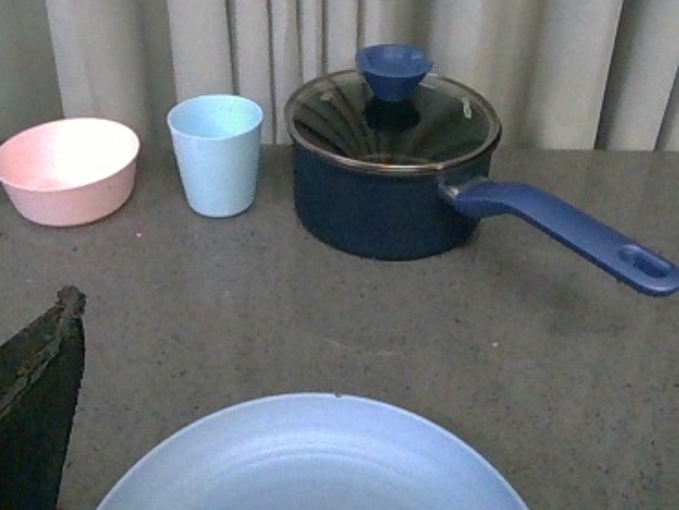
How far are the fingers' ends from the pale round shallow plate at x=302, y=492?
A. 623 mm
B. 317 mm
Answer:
B.
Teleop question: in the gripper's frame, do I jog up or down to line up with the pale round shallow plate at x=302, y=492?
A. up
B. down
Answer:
B.
